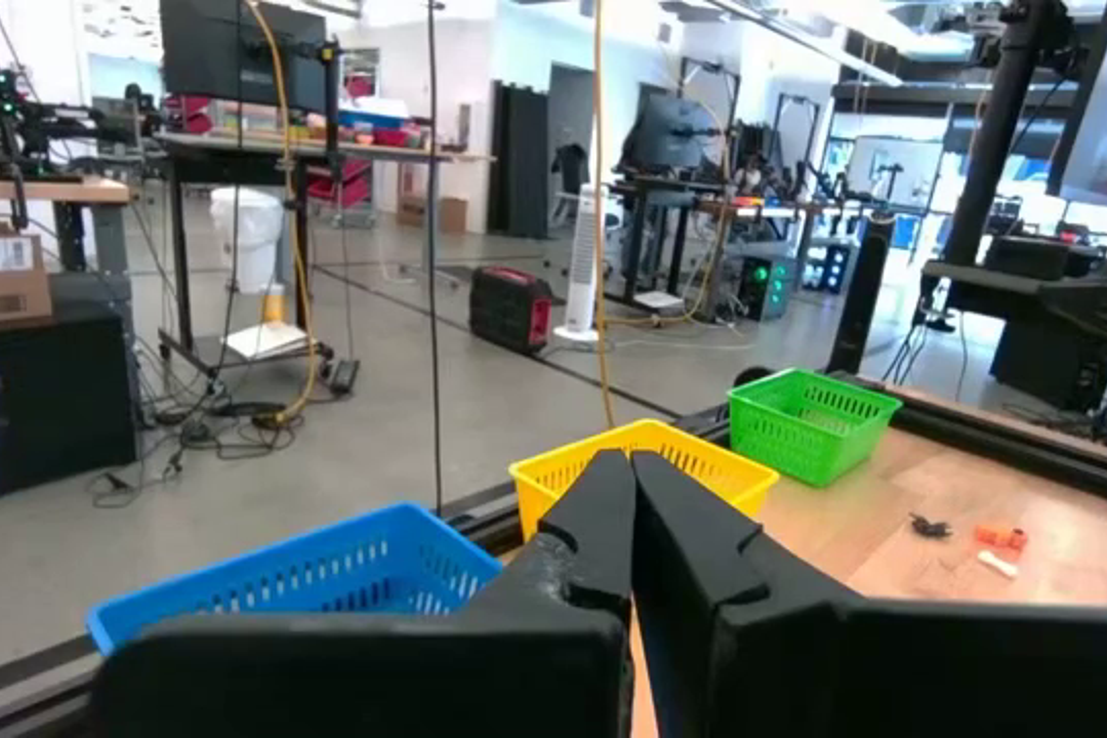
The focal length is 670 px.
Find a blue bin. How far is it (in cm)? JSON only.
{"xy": [384, 562], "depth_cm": 34.9}
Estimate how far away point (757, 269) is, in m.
4.065
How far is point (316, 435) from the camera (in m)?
2.370
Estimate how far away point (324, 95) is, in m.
2.252
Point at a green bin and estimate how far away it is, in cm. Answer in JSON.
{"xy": [818, 406], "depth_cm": 67.5}
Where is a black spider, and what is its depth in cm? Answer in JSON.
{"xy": [927, 529], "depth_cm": 50.5}
